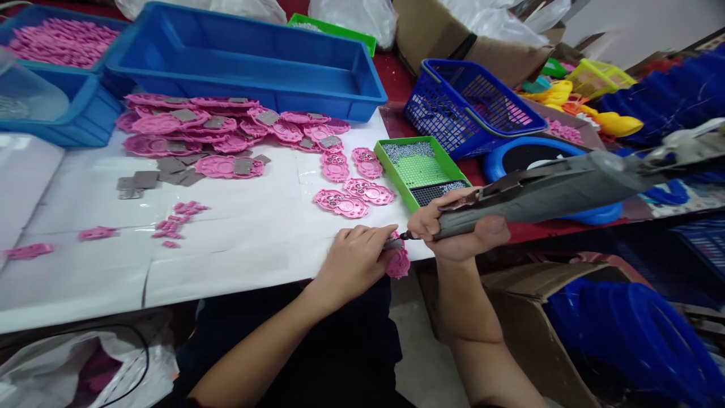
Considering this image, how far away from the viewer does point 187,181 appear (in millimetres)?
280

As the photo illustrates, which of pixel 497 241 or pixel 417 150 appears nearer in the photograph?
pixel 497 241

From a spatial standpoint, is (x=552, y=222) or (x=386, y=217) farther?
(x=552, y=222)

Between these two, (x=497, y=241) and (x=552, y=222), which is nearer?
(x=497, y=241)

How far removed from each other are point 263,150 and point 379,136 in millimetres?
256

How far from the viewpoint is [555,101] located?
23.92 inches

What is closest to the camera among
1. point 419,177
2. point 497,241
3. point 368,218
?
point 497,241

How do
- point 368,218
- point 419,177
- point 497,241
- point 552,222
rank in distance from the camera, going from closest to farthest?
point 497,241
point 368,218
point 419,177
point 552,222

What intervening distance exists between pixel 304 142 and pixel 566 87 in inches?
36.29

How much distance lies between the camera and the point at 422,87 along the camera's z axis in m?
0.382

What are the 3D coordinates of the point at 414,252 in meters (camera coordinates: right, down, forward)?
(0.105, 0.112, 0.314)

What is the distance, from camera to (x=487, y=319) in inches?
10.28

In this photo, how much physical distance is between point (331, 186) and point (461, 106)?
0.298 m

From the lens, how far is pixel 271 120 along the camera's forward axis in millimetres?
317

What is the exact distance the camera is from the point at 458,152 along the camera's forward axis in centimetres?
38.7

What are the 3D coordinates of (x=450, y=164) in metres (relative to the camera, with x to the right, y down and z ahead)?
(0.203, -0.111, 0.381)

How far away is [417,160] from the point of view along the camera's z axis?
0.391 m

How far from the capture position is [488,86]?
1.329ft

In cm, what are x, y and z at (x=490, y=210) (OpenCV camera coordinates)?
(10.3, 0.6, 13.5)

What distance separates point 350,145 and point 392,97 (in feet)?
0.908

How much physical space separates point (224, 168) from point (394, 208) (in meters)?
0.305

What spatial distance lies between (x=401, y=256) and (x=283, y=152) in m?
0.324

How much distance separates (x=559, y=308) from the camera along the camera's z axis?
0.518m
